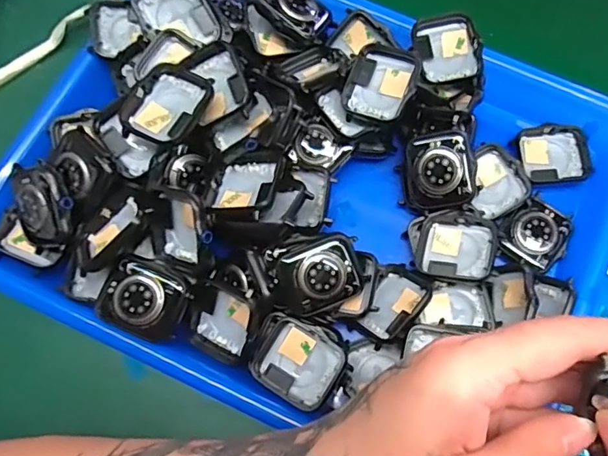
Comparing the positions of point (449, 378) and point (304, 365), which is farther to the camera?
point (304, 365)

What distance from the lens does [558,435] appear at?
164mm

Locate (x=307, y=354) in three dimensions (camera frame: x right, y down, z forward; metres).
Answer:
(0.004, 0.067, 0.264)

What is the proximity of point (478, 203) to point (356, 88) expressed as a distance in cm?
10.0

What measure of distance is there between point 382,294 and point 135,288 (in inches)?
5.19

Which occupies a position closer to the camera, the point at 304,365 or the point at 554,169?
the point at 304,365

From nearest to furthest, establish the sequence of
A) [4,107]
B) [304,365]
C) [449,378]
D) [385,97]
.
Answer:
[449,378] < [304,365] < [385,97] < [4,107]

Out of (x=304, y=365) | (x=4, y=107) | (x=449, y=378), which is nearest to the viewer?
(x=449, y=378)

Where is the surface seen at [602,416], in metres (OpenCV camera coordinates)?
(0.105, 0.066, 0.161)

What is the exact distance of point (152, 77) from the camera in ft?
0.928

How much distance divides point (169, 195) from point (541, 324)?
0.196 meters

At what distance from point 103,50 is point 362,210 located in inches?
7.16

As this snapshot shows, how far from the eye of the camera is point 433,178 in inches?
10.89

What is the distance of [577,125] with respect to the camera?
29.5 cm

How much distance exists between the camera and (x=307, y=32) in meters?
0.308

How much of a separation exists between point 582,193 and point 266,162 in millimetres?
190

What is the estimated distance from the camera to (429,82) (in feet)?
0.959

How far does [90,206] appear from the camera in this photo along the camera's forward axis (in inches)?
11.29

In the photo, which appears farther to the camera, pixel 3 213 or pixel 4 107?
pixel 4 107

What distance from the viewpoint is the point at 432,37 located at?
0.986 feet

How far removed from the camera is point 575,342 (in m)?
0.156

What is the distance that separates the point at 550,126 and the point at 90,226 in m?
0.273

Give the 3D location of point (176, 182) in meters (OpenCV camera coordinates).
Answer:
(-0.065, -0.023, 0.279)
